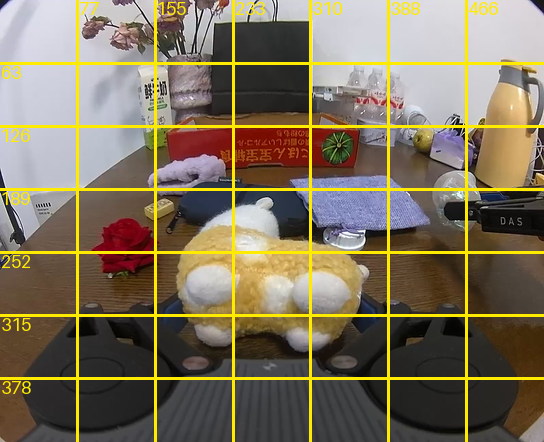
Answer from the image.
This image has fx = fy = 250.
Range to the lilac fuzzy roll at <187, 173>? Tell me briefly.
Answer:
About 11.8 in from the camera.
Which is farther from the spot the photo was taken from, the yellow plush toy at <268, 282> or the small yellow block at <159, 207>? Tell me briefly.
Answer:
Looks like the small yellow block.
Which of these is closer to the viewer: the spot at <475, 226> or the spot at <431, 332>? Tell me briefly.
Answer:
That's the spot at <431, 332>.
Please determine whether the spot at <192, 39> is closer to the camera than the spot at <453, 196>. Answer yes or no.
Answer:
no
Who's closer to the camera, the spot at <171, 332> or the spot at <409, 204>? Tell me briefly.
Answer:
The spot at <171, 332>, it seems.
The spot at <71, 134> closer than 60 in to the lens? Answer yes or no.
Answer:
yes
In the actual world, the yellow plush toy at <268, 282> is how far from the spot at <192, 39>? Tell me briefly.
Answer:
Somewhere around 30.5 in.
